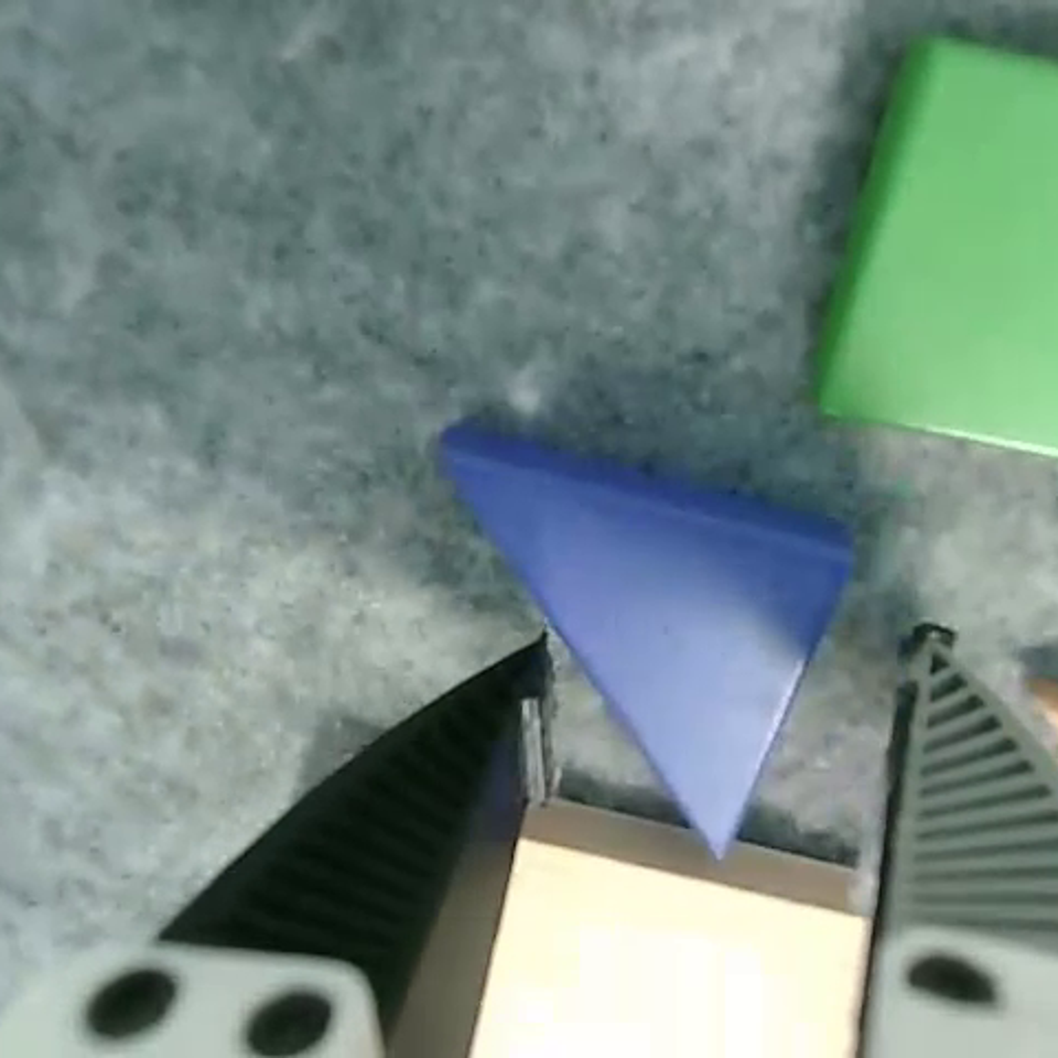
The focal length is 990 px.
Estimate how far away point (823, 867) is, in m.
0.140
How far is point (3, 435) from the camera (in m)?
0.121
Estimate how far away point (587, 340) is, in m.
0.111
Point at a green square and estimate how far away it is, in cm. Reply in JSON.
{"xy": [1043, 254], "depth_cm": 9.4}
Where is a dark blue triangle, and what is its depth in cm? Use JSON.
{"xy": [646, 600], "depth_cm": 11.4}
